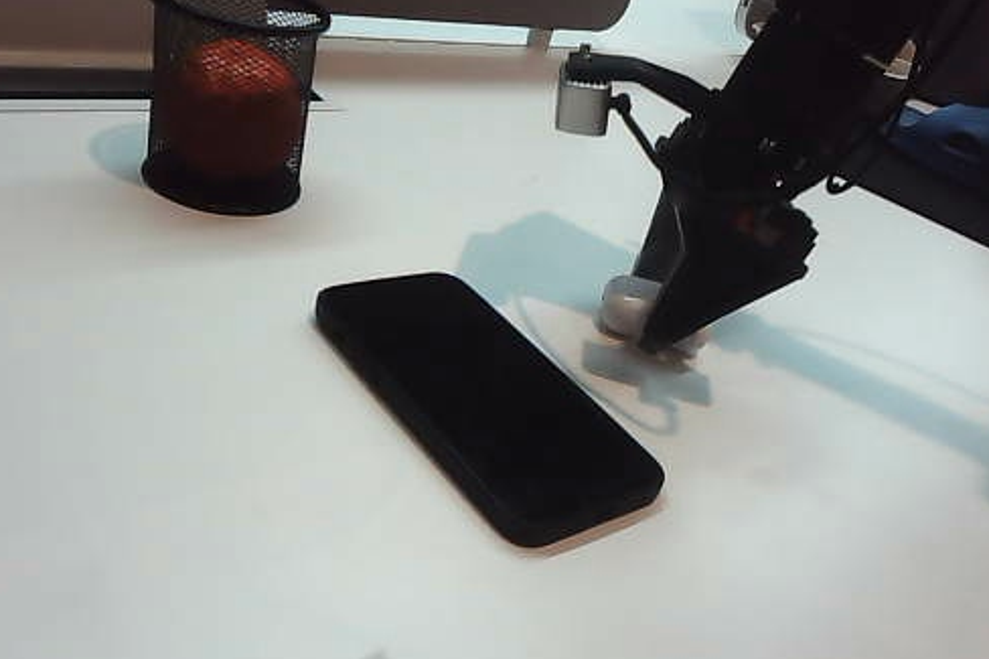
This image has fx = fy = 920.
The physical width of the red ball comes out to three inches.
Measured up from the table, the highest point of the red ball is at three inches.
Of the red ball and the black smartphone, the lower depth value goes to the black smartphone.
